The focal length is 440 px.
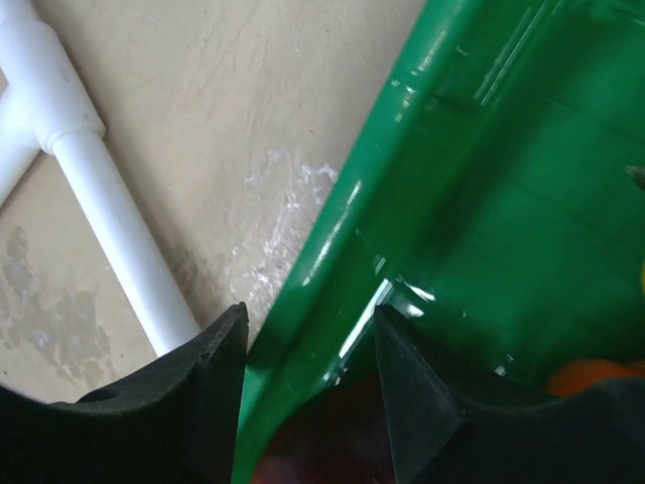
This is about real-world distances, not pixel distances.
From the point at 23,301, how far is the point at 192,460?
338 mm

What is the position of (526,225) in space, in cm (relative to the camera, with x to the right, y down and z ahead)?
(6.8, -0.6, 14.6)

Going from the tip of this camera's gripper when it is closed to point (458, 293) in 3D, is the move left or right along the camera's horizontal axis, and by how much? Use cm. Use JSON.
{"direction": "right", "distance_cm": 5.2}

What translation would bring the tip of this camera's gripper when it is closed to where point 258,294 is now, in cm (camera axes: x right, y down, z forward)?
(-2.9, -0.2, 7.0)

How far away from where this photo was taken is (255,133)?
200mm

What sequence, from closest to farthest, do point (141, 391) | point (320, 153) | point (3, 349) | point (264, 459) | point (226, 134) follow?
point (141, 391), point (264, 459), point (320, 153), point (226, 134), point (3, 349)

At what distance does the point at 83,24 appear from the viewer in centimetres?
24.3

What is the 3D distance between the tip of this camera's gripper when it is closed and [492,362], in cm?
6.7

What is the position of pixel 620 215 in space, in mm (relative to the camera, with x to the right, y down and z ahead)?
(91, -8, 133)

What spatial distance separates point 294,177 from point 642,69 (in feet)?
0.415

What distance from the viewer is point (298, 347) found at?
0.141m

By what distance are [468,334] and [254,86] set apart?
137 millimetres

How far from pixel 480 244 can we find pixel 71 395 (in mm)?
329

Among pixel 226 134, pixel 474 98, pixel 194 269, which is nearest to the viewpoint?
pixel 474 98

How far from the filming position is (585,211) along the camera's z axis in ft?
0.451

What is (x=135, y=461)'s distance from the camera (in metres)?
0.054

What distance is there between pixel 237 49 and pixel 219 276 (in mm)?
110

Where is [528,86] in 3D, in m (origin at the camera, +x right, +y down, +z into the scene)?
(0.064, -0.048, 0.135)

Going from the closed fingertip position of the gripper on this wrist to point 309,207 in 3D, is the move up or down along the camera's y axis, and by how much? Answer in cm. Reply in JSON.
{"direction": "up", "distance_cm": 4.4}

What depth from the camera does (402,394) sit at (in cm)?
10.2

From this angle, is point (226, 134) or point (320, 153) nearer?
point (320, 153)

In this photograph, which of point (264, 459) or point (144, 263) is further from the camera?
point (144, 263)

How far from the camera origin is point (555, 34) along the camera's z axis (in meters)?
0.130

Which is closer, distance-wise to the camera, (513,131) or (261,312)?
(513,131)

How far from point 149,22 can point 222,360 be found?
0.191 meters

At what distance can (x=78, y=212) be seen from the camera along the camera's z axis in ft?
0.915

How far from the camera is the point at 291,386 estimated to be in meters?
0.149
